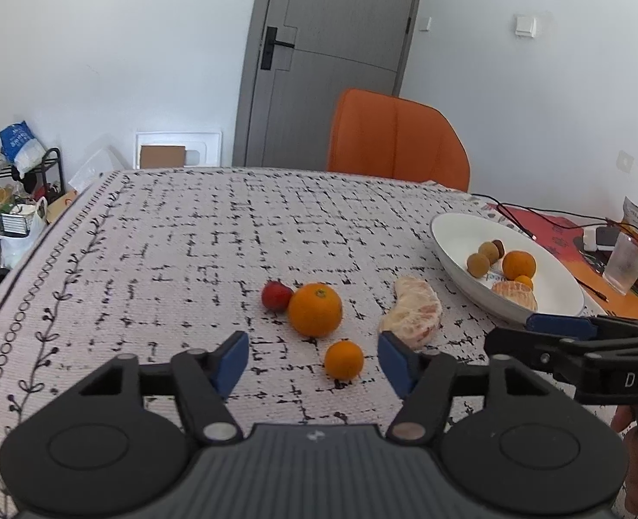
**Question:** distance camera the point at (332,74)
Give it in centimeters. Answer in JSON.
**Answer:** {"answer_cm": 151.0}

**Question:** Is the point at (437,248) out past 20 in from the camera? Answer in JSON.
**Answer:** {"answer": false}

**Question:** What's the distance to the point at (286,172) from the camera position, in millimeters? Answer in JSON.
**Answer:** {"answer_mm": 510}

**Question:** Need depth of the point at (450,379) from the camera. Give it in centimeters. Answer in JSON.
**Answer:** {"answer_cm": 7.9}

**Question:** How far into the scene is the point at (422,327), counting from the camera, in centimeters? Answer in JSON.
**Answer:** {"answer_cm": 22.5}

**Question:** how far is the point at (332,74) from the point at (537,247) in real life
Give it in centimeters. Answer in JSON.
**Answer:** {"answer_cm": 151.5}

